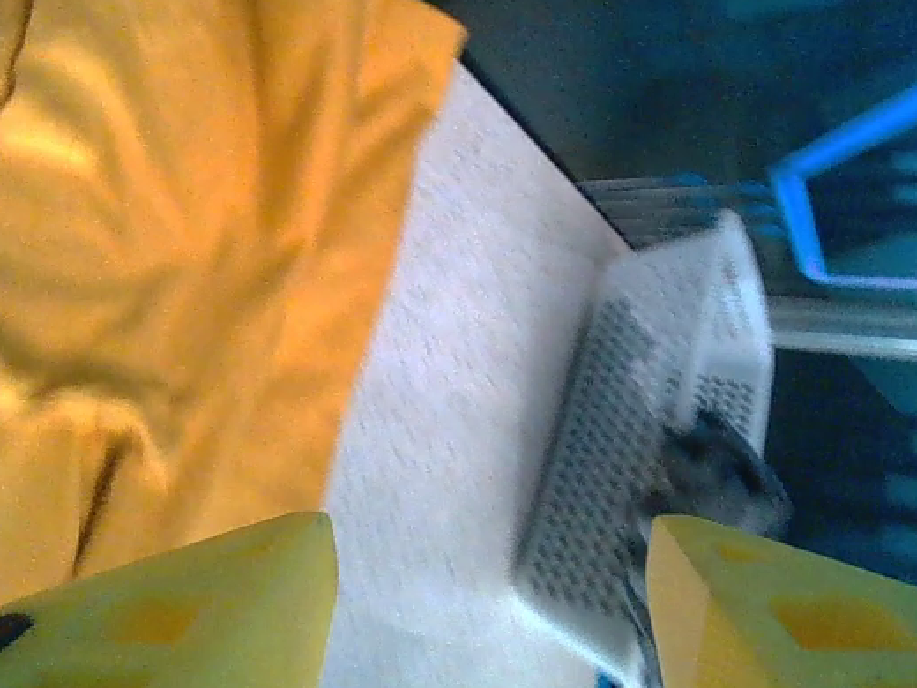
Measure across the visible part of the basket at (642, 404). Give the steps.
True size: about 31.1 cm
Edges: (587, 659), (729, 213)
Size in the image = sqrt((729 - 587)^2 + (659 - 213)^2) = 468 px
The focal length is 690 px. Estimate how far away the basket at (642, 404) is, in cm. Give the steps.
Distance from the camera = focal length * true size / size in the image = 690 * 31.1 / 468 = 45.9 cm
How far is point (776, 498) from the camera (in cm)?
35.9
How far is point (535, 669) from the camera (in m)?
0.508
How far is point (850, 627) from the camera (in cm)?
6.8
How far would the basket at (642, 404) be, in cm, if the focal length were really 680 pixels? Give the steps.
Distance from the camera = focal length * true size / size in the image = 680 * 31.1 / 468 = 45.2 cm
